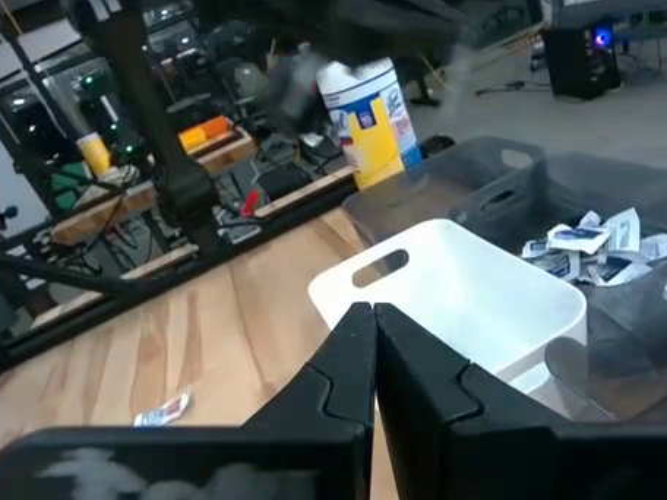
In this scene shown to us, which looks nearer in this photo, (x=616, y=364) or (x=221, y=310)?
(x=616, y=364)

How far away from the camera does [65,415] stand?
53.7 cm

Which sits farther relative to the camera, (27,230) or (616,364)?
(27,230)

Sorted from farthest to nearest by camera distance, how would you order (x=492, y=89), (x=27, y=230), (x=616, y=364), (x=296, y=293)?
1. (x=492, y=89)
2. (x=27, y=230)
3. (x=296, y=293)
4. (x=616, y=364)

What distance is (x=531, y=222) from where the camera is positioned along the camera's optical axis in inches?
18.64

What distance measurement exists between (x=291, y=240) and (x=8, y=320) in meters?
0.47

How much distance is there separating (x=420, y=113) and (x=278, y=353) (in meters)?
4.18

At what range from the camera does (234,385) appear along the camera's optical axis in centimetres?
46.7

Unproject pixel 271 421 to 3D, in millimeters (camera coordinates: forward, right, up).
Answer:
(58, -8, -21)

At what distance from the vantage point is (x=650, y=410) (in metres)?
0.28

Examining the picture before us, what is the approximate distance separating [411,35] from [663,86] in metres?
3.45

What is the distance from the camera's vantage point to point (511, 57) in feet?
15.06

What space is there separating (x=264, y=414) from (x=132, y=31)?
0.64 m

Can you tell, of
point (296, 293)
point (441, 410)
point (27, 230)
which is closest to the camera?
point (441, 410)

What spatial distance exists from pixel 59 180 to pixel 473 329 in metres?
2.28

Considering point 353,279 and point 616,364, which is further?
point 353,279

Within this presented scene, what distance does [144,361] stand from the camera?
1.906ft

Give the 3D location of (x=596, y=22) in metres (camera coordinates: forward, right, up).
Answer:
(3.014, 1.686, 1.460)

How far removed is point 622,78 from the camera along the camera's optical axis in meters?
3.22

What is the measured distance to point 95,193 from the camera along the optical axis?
1.92 meters

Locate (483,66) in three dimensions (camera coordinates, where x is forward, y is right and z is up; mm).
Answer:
(4672, 1480, 1812)

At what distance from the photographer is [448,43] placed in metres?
0.28

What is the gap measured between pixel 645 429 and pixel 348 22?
0.953ft
